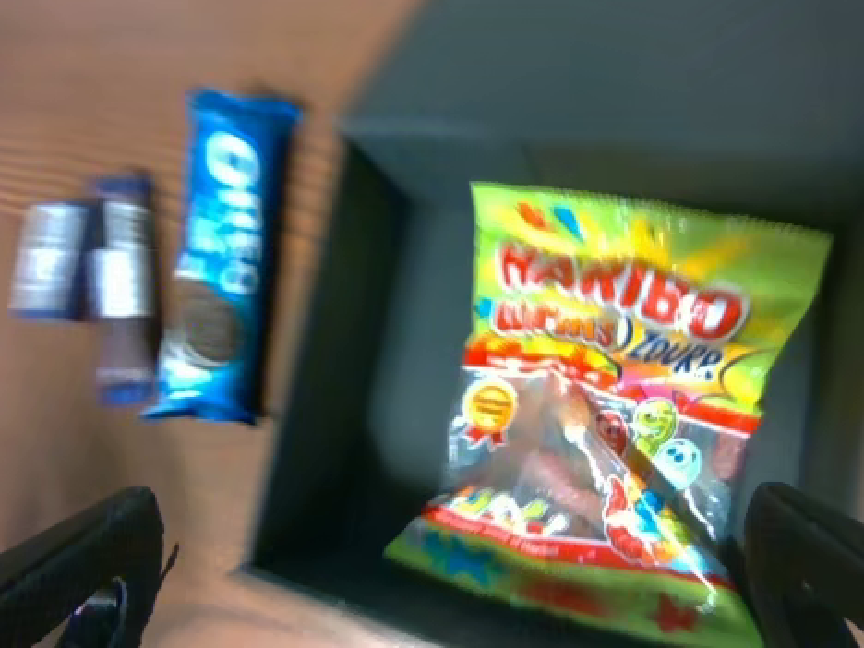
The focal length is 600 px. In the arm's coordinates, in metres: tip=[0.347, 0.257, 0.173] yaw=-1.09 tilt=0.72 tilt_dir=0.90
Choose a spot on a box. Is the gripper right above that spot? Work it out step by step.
Box: pixel (711, 95)
Going straight down, the gripper lands at: (580, 482)
Gap right in the picture: about 0.058 m
Gap up in the picture: about 0.132 m
Picture right, in the arm's axes = (cos(yaw), sin(yaw)) = (cos(-1.09), sin(-1.09)) = (0.462, -0.887)
Picture up, in the arm's axes = (-sin(yaw), cos(yaw)) = (0.887, 0.462)
Move = gap right * picture right + gap up * picture up = 0.058 * (0.462, -0.887) + 0.132 * (0.887, 0.462) = (0.144, 0.010) m
Goal = tip + move = (0.347, 0.257) + (0.144, 0.010) = (0.491, 0.267) m
Length of the move = sqrt(0.144^2 + 0.010^2) = 0.144 m
Lined up (within 0.02 m)? 0.144 >= 0.02, so no
